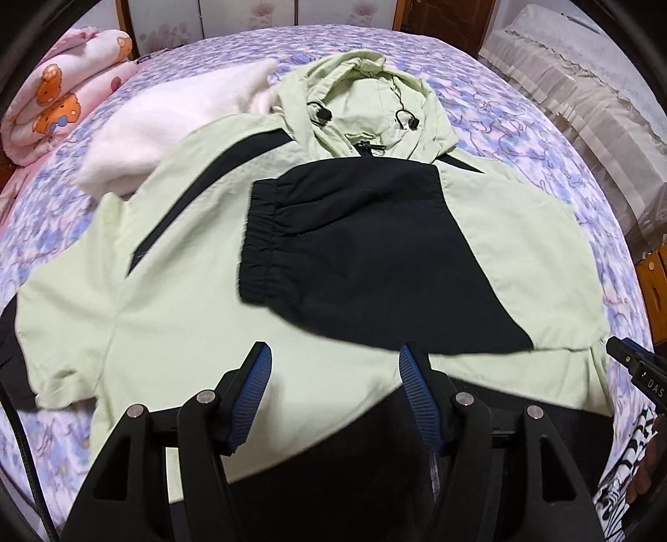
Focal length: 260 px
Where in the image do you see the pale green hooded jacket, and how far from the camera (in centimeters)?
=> x=175, y=317, 17cm
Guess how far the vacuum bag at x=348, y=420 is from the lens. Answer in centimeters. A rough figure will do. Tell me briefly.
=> I don't see any vacuum bag in this image.
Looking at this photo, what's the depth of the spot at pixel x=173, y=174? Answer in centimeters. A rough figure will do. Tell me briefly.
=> The depth is 21cm.
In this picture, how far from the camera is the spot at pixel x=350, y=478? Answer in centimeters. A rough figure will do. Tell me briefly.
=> Close to 13cm.
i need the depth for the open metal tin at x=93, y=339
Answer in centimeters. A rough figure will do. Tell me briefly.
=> I can't answer that: there isn't an open metal tin in the photo.
